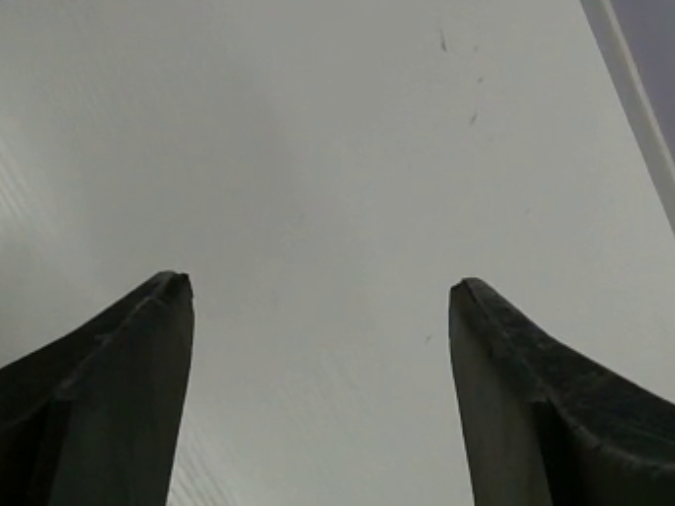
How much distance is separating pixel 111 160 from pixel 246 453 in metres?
0.169

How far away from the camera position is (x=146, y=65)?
38.4 centimetres

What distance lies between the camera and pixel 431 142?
1.566 ft

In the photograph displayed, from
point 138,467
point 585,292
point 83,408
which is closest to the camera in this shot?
point 83,408

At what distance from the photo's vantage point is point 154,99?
1.266ft

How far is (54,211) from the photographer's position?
0.362m

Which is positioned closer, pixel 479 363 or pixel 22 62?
pixel 479 363

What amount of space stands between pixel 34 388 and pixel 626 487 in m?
0.066

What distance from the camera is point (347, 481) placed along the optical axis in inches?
17.72

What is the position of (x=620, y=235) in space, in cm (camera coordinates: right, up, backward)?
(21.1, 1.4, -56.9)

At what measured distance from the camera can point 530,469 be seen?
0.278 ft

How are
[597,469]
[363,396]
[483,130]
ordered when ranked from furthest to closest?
[483,130] > [363,396] > [597,469]

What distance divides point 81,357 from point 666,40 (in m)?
0.559

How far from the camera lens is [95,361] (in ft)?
0.329

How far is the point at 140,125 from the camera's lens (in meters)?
0.383

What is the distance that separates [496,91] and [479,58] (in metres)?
0.026

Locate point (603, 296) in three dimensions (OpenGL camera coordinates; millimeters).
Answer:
(194, -31, -559)

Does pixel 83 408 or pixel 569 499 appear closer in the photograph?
pixel 569 499

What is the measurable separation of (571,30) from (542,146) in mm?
91

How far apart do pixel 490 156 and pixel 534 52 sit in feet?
0.279

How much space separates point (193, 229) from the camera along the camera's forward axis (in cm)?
39.9

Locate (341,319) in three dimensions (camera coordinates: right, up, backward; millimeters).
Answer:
(2, -38, -446)

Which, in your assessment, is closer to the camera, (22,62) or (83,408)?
(83,408)
